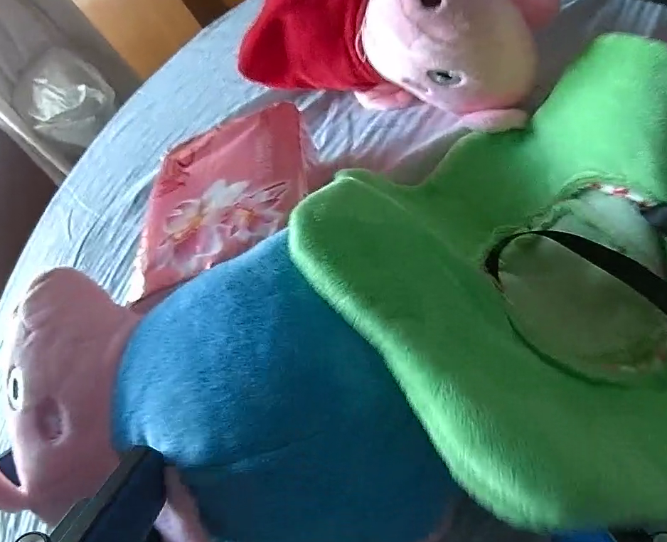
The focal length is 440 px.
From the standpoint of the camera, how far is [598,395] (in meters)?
0.10

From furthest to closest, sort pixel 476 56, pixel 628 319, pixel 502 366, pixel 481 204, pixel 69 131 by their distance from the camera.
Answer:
pixel 69 131 → pixel 481 204 → pixel 476 56 → pixel 628 319 → pixel 502 366

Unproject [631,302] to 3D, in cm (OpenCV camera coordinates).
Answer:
(9.6, 0.8, 11.8)

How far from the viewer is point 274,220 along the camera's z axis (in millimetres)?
164

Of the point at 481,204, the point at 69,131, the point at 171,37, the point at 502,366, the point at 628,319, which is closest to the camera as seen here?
the point at 502,366

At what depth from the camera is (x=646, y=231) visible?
116 millimetres

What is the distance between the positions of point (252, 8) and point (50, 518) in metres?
0.52

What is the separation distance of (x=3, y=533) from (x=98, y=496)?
28.8 cm

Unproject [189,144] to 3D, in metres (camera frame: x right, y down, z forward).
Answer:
(-0.081, -0.073, 0.233)

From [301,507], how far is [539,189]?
0.16 metres

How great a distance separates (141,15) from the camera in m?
0.60

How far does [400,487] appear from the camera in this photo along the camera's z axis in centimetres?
10.0

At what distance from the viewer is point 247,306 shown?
108 millimetres

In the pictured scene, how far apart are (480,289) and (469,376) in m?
0.04

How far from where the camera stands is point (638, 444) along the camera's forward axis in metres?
0.08

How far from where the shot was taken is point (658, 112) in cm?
11.1

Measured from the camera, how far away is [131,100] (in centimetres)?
44.4

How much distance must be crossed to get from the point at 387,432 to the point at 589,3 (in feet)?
1.15

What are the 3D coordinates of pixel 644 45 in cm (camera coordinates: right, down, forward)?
(11.0, -8.6, 11.4)

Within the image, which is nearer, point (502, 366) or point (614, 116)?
point (502, 366)

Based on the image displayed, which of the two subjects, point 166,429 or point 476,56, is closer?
point 166,429

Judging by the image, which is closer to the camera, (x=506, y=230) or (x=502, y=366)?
(x=502, y=366)

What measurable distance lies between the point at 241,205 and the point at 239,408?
3.98 inches
